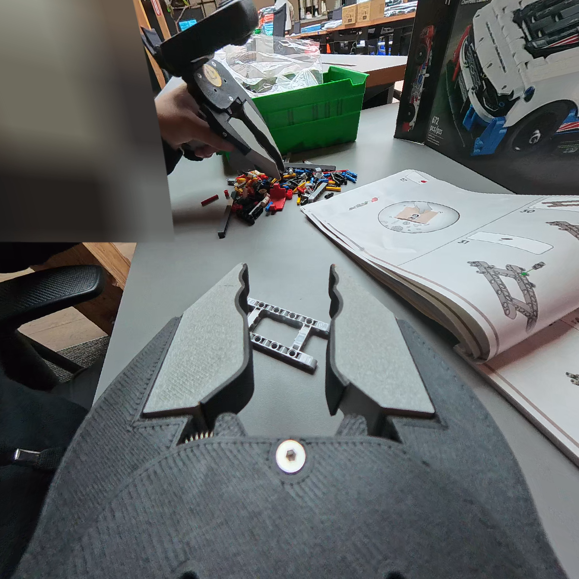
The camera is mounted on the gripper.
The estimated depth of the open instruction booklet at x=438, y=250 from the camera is 0.22 metres.
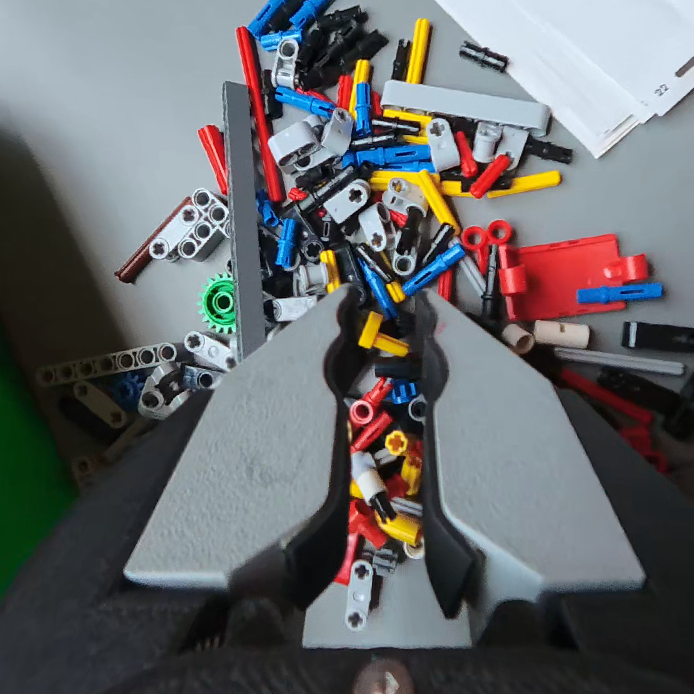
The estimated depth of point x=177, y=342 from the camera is 0.19 metres.
